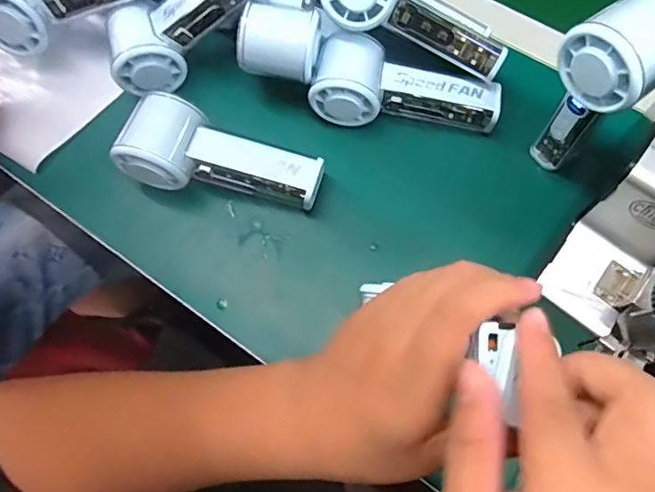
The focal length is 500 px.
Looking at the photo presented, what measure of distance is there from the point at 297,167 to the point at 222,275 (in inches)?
3.92

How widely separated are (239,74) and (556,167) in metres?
0.282

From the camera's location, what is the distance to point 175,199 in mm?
415

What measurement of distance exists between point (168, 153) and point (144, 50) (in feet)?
0.286

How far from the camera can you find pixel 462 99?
393 mm

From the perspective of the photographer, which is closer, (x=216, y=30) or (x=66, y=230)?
(x=216, y=30)

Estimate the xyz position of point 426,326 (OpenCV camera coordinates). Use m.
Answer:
(0.042, 0.033, 0.210)

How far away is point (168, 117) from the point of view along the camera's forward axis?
38.5 cm

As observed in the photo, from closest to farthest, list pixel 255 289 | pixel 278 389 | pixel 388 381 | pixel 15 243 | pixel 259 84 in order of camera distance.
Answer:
pixel 388 381
pixel 278 389
pixel 255 289
pixel 259 84
pixel 15 243

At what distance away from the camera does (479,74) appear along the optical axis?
1.261 feet

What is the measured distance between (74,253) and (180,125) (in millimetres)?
301

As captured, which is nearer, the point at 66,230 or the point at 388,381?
the point at 388,381

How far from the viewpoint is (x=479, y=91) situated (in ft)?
1.282

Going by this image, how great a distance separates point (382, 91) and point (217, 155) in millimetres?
139

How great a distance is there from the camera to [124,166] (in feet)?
1.271

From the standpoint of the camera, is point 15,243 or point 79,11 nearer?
point 79,11

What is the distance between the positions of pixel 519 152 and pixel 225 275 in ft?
0.852

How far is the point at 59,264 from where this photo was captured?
602 mm

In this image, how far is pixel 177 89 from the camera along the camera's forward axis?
1.449 feet

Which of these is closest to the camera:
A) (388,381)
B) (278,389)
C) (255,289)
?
(388,381)

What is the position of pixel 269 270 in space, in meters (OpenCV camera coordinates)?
(-0.043, 0.018, 0.388)

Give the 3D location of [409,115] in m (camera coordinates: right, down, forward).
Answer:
(0.070, -0.111, 0.411)

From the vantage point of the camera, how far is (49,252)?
0.591 meters
